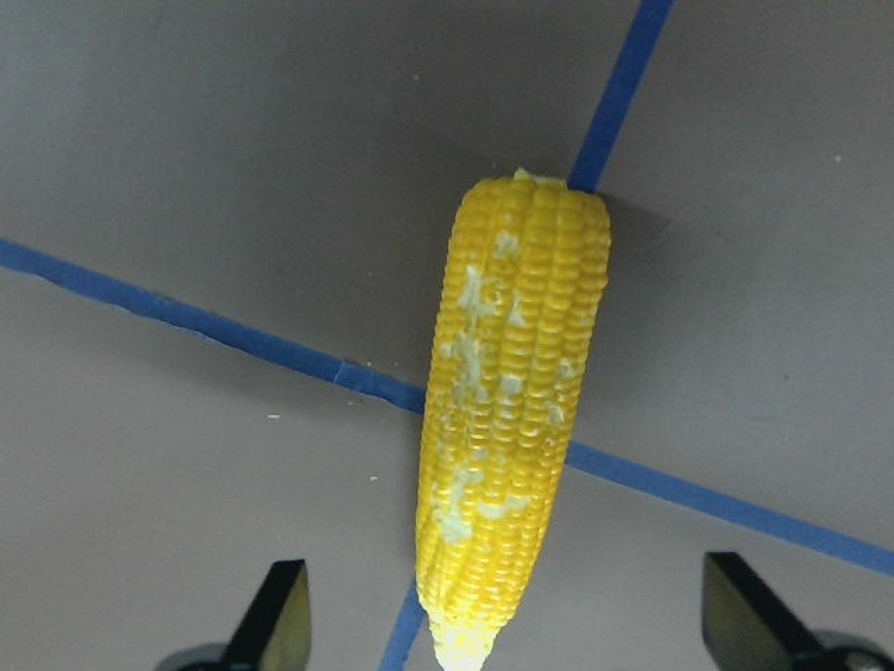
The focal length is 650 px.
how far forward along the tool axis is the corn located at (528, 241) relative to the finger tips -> 1.1 in
